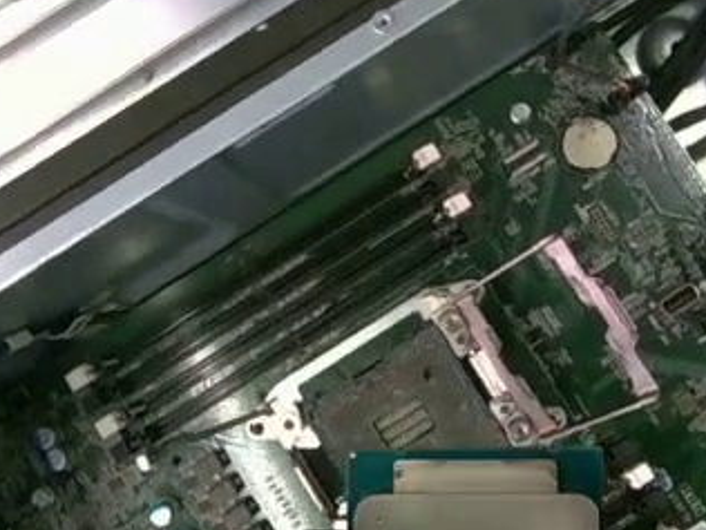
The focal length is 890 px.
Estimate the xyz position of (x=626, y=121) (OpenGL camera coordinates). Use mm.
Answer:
(103, 54, -323)

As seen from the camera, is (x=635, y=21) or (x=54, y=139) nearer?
(x=635, y=21)

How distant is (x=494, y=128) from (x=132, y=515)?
0.645 ft

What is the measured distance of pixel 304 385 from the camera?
0.331 m

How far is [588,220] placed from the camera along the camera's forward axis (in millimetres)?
325

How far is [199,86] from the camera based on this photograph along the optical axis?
0.187 meters

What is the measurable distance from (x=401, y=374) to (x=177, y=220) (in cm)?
10.2

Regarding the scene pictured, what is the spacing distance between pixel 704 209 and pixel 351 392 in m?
0.147

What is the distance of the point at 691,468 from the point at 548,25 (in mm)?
169

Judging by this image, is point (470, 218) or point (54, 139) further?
point (54, 139)

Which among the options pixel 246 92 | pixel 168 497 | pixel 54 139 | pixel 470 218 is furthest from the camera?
pixel 54 139

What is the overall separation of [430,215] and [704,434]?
129 millimetres

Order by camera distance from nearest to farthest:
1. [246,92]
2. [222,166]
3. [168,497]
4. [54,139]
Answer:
[246,92], [222,166], [168,497], [54,139]

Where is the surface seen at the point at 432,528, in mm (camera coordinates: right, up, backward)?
(14, -46, -155)

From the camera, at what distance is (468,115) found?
0.330 meters

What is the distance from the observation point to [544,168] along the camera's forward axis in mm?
327

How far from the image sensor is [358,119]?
0.920 feet

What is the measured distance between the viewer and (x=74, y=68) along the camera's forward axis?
373mm

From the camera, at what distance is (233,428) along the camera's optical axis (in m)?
0.335

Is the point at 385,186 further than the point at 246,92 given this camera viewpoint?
Yes

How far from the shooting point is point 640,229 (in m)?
0.322

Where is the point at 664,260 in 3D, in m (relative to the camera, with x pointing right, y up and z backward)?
(0.116, 0.002, -0.321)

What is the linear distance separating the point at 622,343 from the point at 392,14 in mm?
178
